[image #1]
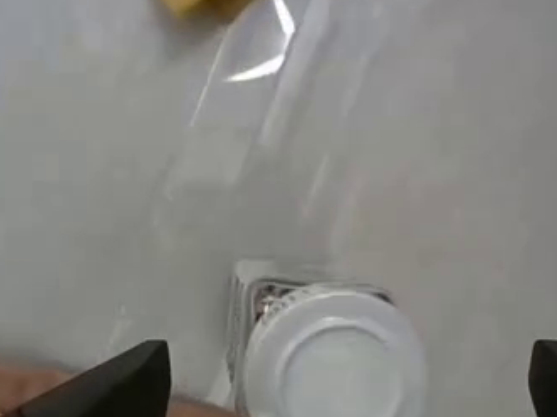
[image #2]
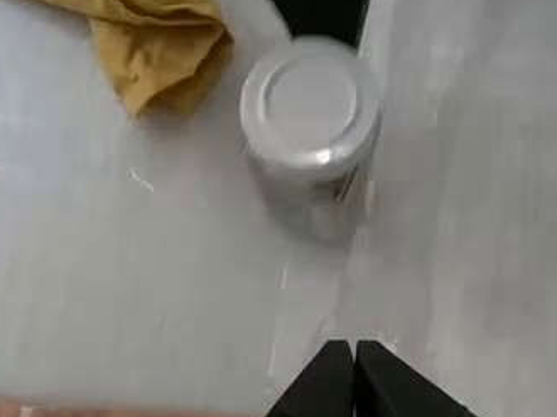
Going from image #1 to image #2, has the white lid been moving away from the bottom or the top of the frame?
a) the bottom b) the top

a)

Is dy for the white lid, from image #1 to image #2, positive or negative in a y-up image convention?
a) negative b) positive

b)

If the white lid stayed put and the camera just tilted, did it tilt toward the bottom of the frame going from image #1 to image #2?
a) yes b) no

a)

